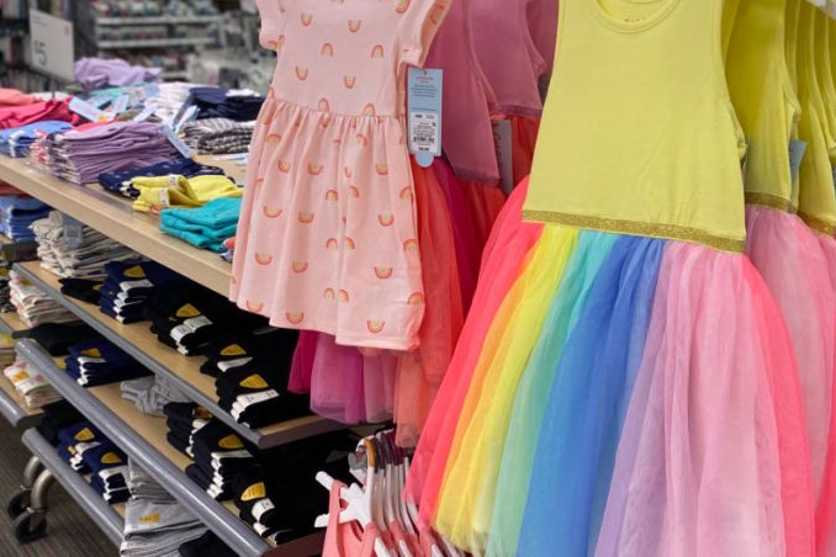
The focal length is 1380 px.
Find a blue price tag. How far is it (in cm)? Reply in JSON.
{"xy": [426, 113], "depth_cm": 169.0}
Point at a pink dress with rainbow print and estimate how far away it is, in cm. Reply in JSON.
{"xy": [339, 146], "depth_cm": 172.8}
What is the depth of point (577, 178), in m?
1.513
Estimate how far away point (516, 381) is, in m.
1.469
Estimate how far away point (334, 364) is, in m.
1.810
